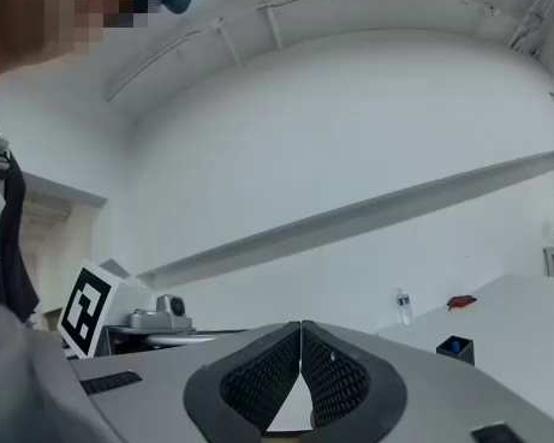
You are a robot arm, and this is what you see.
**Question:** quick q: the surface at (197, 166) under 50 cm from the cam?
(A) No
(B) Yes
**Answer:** (A)

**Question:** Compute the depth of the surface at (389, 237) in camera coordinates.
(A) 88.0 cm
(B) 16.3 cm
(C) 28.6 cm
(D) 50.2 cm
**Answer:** (A)

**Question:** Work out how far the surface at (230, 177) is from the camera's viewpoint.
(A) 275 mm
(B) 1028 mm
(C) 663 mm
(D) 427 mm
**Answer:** (B)

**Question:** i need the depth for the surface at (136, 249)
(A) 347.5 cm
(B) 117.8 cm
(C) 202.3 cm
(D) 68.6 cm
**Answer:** (B)

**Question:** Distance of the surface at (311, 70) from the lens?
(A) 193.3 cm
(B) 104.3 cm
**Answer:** (B)

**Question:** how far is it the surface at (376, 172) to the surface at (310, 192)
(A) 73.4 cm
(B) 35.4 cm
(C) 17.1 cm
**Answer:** (B)

